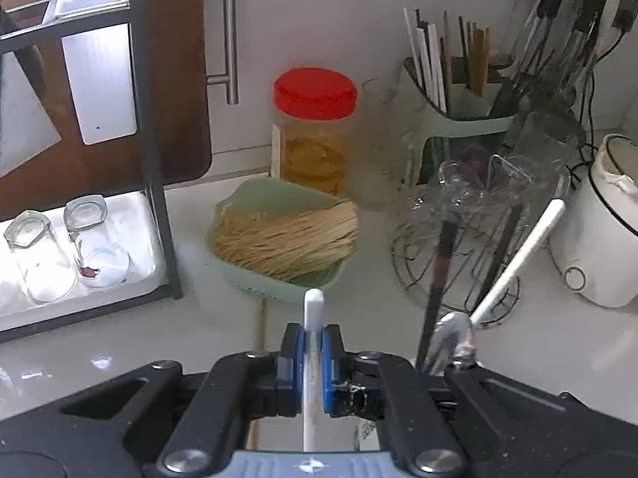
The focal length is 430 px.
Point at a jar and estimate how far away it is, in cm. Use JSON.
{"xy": [312, 100], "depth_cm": 42.5}
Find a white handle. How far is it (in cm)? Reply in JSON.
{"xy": [552, 213], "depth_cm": 21.8}
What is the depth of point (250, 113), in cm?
51.0
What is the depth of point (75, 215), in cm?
37.2
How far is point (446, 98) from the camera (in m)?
0.47
